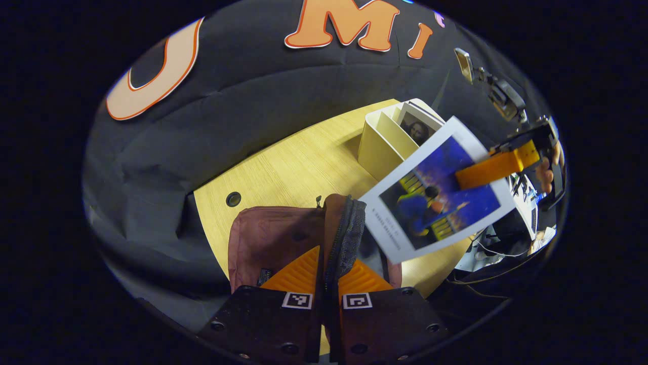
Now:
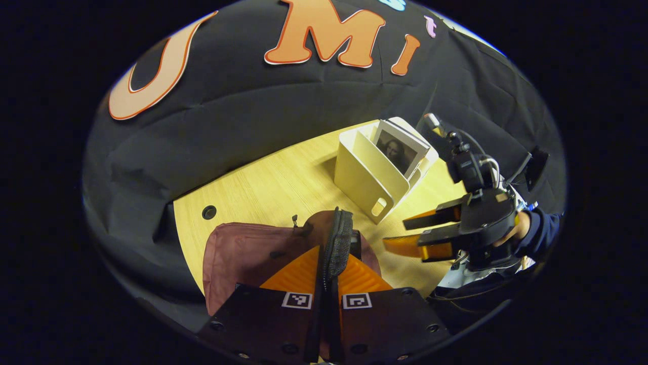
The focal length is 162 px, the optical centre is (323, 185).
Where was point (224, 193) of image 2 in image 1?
[246, 178]
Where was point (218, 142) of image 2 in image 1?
[239, 127]
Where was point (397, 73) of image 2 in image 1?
[413, 57]
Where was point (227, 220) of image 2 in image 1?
[252, 204]
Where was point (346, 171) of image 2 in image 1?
[370, 151]
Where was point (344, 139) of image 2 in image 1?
[369, 120]
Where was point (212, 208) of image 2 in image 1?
[236, 194]
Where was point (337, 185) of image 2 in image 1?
[361, 164]
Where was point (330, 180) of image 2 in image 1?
[354, 159]
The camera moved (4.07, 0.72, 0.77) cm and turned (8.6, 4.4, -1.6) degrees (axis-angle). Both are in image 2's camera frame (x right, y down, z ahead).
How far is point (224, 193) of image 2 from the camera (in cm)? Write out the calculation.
Match in image 1: (246, 178)
Lens distortion: too large to triangulate
Estimated depth ≈ 47.9 cm
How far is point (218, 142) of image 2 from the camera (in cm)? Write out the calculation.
Match in image 1: (239, 127)
Lens distortion: too large to triangulate
Estimated depth ≈ 37.7 cm
